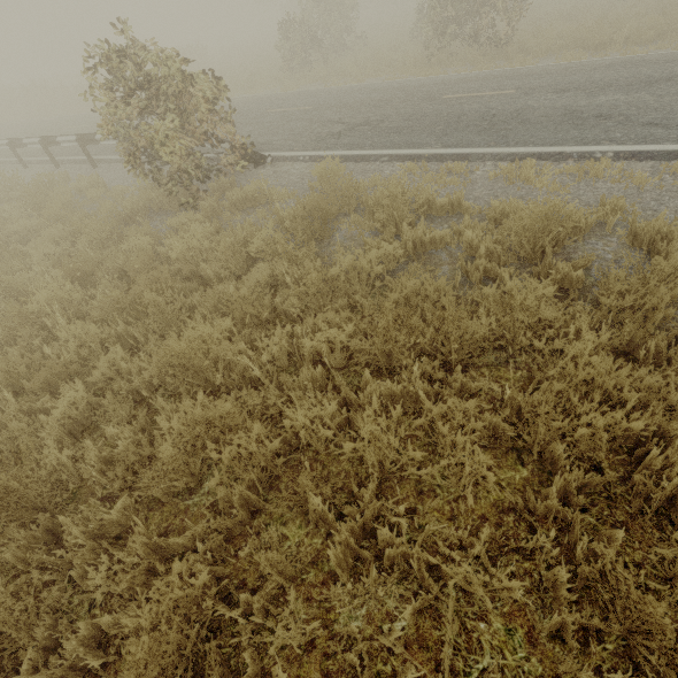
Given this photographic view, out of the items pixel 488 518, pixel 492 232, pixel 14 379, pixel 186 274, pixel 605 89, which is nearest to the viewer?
pixel 488 518

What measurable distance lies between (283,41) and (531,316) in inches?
806

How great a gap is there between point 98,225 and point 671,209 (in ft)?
30.7

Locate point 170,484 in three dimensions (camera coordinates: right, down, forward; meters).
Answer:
(-1.34, 1.16, 2.96)

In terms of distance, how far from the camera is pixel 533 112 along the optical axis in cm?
761

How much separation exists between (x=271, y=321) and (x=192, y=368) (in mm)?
1105

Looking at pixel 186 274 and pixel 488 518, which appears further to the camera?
pixel 186 274

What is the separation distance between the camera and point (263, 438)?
2766 millimetres

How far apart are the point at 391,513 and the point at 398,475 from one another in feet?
0.91

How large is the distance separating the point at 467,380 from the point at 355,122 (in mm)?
8531

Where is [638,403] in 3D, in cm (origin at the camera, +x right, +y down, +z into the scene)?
(231, 50, 278)

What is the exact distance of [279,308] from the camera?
4569 millimetres

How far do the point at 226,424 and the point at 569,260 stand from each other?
13.8 feet

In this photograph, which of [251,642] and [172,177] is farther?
[172,177]

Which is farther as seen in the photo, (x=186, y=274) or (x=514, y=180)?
(x=514, y=180)

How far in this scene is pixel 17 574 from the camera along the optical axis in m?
2.93

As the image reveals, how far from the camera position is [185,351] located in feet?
11.6

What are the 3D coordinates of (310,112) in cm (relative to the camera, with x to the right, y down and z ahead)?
(-83, -677, 1105)

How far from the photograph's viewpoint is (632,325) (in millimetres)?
3316

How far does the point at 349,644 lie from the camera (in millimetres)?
2238

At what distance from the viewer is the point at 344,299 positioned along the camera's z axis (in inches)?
173

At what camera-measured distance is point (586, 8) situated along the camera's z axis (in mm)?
17053

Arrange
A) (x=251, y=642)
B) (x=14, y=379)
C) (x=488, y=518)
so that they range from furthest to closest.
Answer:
(x=14, y=379)
(x=488, y=518)
(x=251, y=642)
